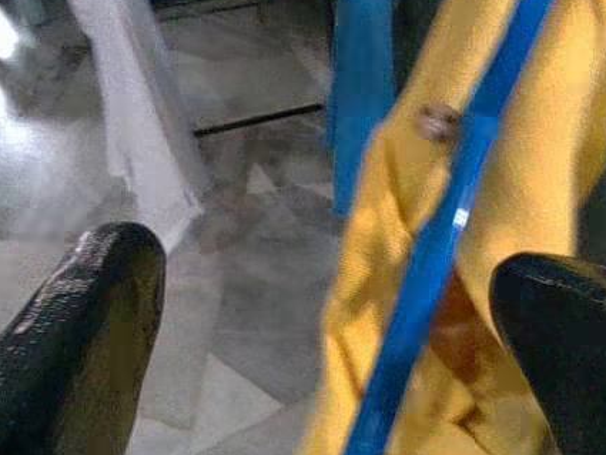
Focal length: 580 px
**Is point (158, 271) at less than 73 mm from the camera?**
nope

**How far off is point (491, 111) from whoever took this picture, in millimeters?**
roughly 120 mm

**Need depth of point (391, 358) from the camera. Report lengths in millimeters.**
roughly 127 mm

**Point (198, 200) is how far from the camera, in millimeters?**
roughly 1120 mm

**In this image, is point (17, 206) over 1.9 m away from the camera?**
nope

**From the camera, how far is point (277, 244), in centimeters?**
roughly 120 cm

